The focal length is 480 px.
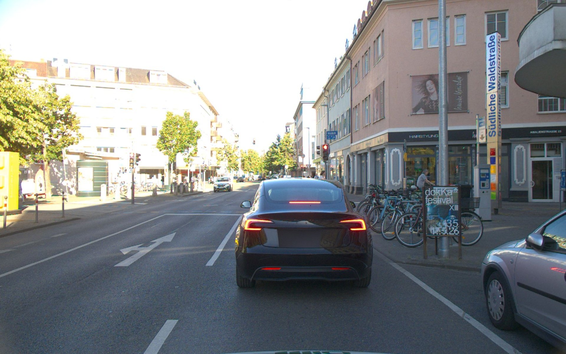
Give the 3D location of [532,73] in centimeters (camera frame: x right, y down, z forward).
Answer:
(571, -224, 1108)

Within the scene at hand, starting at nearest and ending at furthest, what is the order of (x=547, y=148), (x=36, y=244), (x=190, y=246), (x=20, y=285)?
(x=20, y=285), (x=190, y=246), (x=36, y=244), (x=547, y=148)

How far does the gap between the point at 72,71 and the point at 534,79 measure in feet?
259

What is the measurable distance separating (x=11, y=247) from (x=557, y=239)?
1142cm

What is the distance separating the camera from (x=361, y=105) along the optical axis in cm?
3584

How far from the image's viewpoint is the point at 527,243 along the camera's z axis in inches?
177

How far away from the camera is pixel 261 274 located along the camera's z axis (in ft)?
18.7

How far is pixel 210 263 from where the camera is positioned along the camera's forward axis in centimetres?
841

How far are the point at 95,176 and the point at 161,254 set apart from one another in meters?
29.7

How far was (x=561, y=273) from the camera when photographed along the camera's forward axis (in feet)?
12.5

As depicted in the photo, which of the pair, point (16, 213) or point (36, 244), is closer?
point (36, 244)

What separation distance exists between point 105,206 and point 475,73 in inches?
857

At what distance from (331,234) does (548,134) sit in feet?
76.4

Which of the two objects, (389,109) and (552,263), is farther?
(389,109)

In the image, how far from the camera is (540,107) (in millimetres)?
25157

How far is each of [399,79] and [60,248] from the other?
21.4 m

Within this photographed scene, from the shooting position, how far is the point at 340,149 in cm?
4610

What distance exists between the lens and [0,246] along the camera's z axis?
37.8 ft

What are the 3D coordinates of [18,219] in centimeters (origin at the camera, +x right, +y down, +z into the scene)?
(-994, 161, 1760)

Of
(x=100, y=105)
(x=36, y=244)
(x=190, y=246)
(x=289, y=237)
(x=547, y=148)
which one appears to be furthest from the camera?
(x=100, y=105)

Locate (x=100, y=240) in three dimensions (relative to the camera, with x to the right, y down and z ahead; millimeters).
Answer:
(-4614, 1550, 11730)

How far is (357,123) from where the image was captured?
125 ft

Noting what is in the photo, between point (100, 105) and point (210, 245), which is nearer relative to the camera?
point (210, 245)
